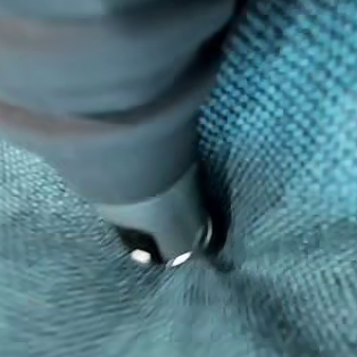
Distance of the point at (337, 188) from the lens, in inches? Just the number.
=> 2.5
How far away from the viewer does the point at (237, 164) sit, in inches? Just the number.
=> 3.1
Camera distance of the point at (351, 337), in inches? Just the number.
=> 2.4
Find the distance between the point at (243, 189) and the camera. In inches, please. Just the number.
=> 3.2
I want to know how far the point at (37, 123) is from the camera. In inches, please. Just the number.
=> 3.2
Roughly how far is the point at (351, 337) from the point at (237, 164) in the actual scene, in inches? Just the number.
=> 1.6
